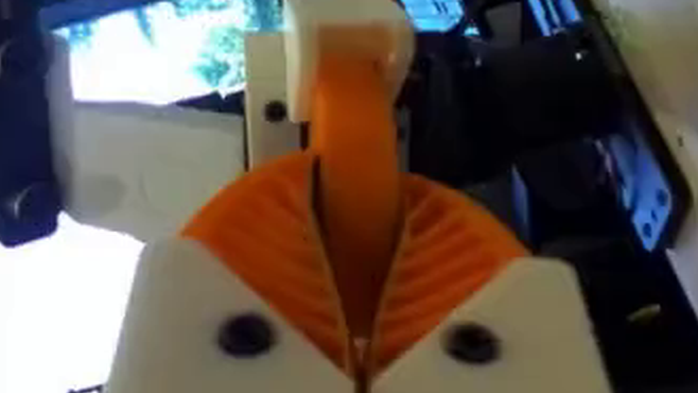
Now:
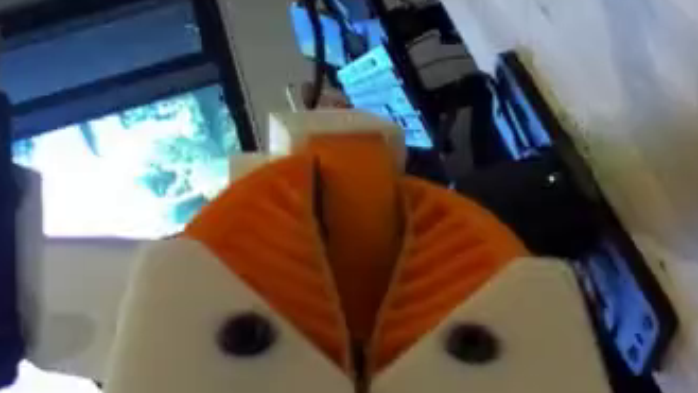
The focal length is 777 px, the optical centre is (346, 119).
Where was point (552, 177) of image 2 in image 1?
[579, 54]
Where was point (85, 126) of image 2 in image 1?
[141, 13]
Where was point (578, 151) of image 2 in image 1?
[606, 29]
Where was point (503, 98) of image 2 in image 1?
out of view
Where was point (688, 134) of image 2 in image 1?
out of view
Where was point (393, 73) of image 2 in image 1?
out of view
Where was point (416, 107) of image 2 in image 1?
out of view
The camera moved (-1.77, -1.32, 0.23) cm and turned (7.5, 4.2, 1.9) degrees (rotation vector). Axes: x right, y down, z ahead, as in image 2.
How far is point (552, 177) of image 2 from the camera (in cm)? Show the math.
Match in image 1: (579, 54)
Lens distortion: small
With the camera's turn undone = (579, 54) rotated by (-7.5, -4.2, -1.9) degrees = (517, 150)
Parallax in x = 517 - 552 = -35 px
Pixels from centre = 517 - 346 = 171 px
Depth = (focal length × move right - pixels from centre × move ahead) / parallax = (777 × (-1.77) - 171 × 0.23) / (-35) = (-1375.29 - 39.33) / (-35) = -1414.62 / (-35) = 40.4 cm
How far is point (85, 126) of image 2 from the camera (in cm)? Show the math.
Match in image 1: (141, 13)
Lens distortion: small
With the camera's turn undone = (141, 13) rotated by (-7.5, -4.2, -1.9) degrees = (79, 122)
Parallax in x = 79 - 85 = -6 px, too small to triangulate
Estimated depth ≈ 151.4 cm
